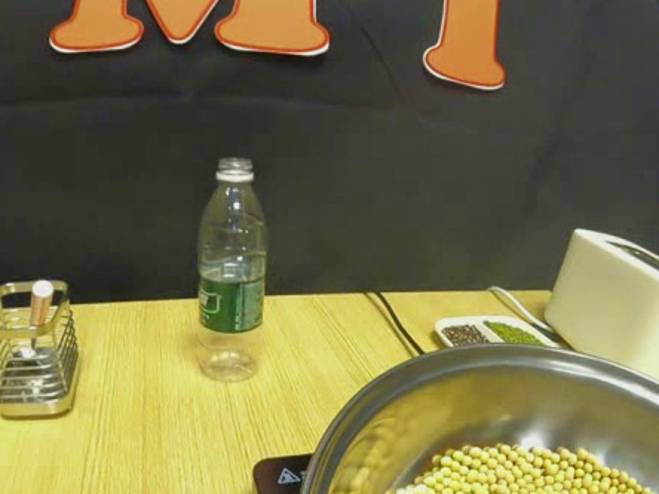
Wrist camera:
Where along the depth axis is the surface at (398, 473), counting from the camera in metres? Answer: Around 0.200 metres
Judging from the image, how far is the surface at (210, 336) from the surface at (466, 171) in metres? Answer: Around 0.545 metres
What is the direct line distance between the surface at (592, 251) and the surface at (95, 288) in metres? Answer: Around 0.710 metres
